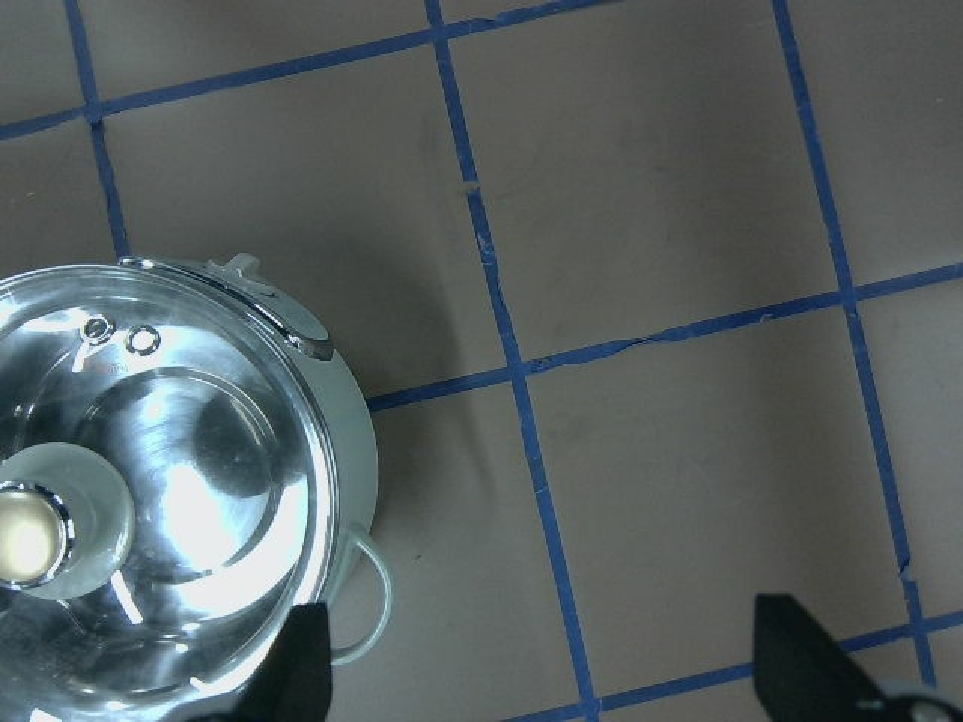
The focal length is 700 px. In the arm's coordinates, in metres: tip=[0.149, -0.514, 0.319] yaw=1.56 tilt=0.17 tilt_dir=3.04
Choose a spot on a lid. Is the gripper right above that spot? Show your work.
Lid: at (142, 367)
Spot straight below the gripper: (497, 473)
Error right in the picture ≈ -0.204 m
Error up in the picture ≈ 0.072 m
Picture right, in the arm's axes = (cos(yaw), sin(yaw)) = (cos(1.56), sin(1.56)) = (0.011, 1.000)
Picture up, in the arm's axes = (-sin(yaw), cos(yaw)) = (-1.000, 0.011)
Move = error right * picture right + error up * picture up = -0.204 * (0.011, 1.000) + 0.072 * (-1.000, 0.011) = (-0.074, -0.203) m
Target = tip + move = (0.149, -0.514) + (-0.074, -0.203) = (0.075, -0.717) m
Distance to move = sqrt((-0.074)^2 + (-0.203)^2) = 0.216 m
Lined up (within 0.02 m)? 0.216 >= 0.02, so no
